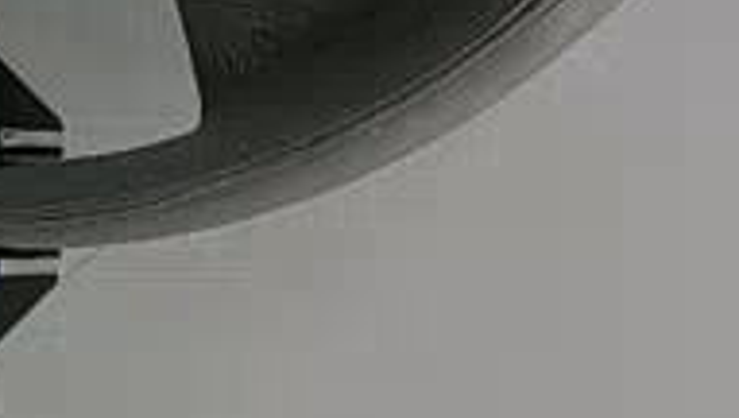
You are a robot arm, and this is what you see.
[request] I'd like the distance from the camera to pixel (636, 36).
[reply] 20.4 centimeters.
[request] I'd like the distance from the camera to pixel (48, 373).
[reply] 23.7 centimeters.
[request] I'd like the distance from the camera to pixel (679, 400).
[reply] 21.6 centimeters.
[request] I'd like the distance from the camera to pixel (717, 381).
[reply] 21.4 centimeters.
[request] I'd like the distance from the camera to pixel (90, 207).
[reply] 12.2 centimeters.
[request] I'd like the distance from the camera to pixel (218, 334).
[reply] 22.9 centimeters.
